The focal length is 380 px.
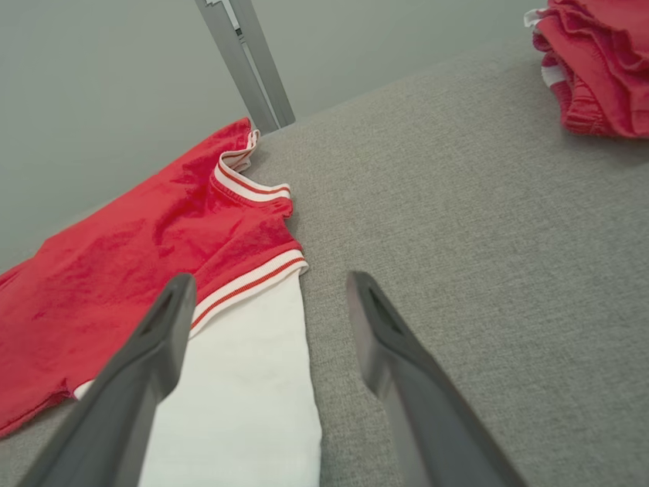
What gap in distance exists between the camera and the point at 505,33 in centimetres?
66.0

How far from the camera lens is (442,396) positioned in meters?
0.075

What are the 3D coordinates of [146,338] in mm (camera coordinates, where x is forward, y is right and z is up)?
(78, -39, -21)

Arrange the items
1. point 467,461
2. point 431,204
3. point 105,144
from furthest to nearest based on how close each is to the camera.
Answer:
point 105,144 → point 431,204 → point 467,461

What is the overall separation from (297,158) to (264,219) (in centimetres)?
10.6

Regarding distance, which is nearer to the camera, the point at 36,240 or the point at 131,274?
the point at 131,274

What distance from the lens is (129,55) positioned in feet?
1.938

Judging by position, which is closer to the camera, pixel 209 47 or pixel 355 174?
pixel 355 174

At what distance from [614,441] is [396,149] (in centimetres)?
21.3

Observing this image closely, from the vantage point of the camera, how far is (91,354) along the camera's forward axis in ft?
0.725

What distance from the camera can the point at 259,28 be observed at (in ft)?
1.980

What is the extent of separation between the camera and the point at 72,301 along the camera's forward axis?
0.815 feet

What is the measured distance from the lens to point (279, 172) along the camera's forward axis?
333 millimetres

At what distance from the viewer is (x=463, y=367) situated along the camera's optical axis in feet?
0.575

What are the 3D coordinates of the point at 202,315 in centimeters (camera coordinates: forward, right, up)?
(22.1, -7.3, -4.4)

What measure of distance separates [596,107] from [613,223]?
0.068m

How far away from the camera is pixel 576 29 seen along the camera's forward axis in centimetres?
26.1

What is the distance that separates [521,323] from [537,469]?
0.193 feet

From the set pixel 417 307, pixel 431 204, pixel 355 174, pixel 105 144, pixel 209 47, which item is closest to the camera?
pixel 417 307

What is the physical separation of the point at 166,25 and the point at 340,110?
15.01 inches

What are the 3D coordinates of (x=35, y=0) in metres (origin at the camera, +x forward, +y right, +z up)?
(0.515, -0.438, 0.378)

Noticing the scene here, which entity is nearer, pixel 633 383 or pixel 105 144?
pixel 633 383

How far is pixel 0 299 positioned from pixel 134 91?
491 mm
